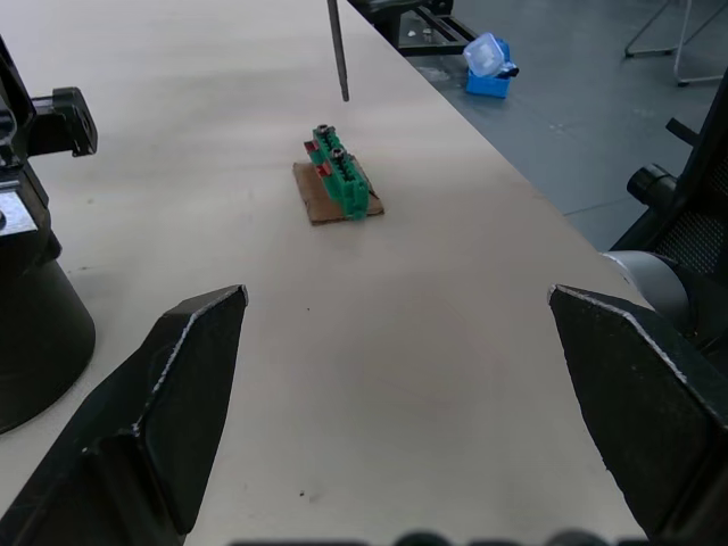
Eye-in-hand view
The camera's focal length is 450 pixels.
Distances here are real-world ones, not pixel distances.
how far the point at (x=282, y=221) from the point at (x=576, y=307)
Answer:
10.7cm
What depth does the camera see the point at (x=519, y=506) at?
Answer:
9.5cm
Work out how far the point at (x=99, y=311) is from the camera's viewpoint.
Answer:
13.3cm
Which is the more faraway one, the point at (x=198, y=16) or the point at (x=282, y=221)?
Answer:
The point at (x=198, y=16)
What depth would a depth sensor at the camera report for the point at (x=81, y=352)?
Answer:
11.8cm
What's the z-distance of the point at (x=576, y=307) from the camera?
Answer:
8.7cm
The point at (x=99, y=311) and the point at (x=519, y=506): distance?
Answer:
12.5cm
